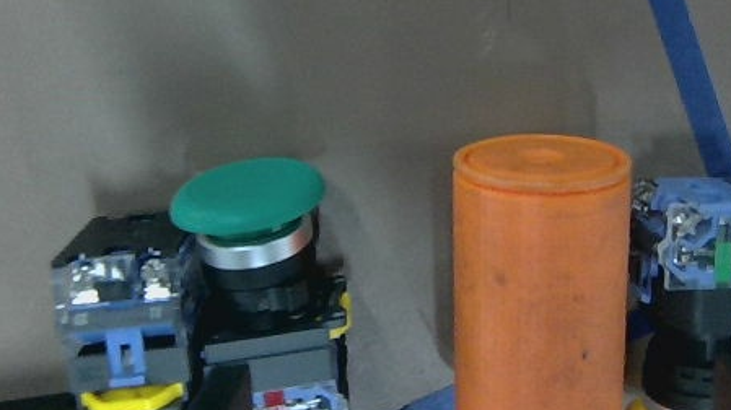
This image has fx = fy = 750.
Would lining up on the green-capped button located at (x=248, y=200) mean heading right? No.
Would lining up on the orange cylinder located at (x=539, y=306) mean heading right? Yes.
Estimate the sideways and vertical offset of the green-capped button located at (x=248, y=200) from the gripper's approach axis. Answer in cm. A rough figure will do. 6 cm to the left; 3 cm up.
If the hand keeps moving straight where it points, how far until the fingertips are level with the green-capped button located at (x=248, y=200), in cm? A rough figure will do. 3 cm.
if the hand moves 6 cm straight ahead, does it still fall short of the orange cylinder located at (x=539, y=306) No.
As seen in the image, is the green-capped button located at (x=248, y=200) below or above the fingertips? Above.
